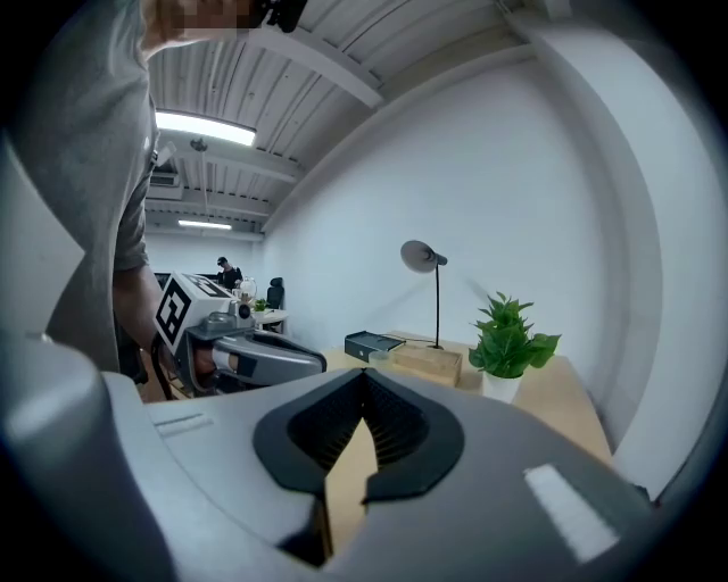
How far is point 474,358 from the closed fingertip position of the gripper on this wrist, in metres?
0.434

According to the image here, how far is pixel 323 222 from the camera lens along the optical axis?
5.956ft

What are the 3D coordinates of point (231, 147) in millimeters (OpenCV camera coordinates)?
(-1659, -1742, 1463)

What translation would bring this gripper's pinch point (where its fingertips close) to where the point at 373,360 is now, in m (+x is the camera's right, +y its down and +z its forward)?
(0.034, 0.167, 0.379)

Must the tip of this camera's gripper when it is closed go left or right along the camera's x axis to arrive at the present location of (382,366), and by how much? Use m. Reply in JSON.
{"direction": "right", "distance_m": 0.060}

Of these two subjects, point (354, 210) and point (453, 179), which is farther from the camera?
point (354, 210)

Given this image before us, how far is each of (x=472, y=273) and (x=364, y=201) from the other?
1008 millimetres

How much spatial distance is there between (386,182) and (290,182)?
71.83 inches

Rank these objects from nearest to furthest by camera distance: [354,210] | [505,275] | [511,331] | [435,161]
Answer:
[511,331]
[505,275]
[435,161]
[354,210]

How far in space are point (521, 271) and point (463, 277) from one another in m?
0.280

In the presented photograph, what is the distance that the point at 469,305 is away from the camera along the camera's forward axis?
78.8cm

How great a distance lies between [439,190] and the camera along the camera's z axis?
0.882 metres

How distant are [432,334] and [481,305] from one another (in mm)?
323

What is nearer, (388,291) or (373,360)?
(373,360)

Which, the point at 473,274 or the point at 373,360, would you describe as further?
the point at 473,274

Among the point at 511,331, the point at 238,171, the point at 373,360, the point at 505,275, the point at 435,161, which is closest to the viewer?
the point at 511,331

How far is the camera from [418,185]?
3.227 ft

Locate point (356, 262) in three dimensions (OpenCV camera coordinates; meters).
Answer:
(-0.066, -0.205, 1.420)

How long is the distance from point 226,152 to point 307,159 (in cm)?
107.0

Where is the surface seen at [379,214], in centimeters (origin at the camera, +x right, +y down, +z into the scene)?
(11.1, -54.2, 123.0)

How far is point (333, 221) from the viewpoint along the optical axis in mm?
1669

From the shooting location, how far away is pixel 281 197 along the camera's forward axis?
2739 millimetres

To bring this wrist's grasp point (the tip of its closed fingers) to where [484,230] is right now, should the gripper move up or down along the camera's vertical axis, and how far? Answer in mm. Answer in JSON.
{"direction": "up", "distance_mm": 331}

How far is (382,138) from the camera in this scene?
1.168 meters

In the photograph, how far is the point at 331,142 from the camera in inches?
61.08

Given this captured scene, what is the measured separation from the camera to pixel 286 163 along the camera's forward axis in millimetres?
2014

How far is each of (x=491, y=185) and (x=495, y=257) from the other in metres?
0.368
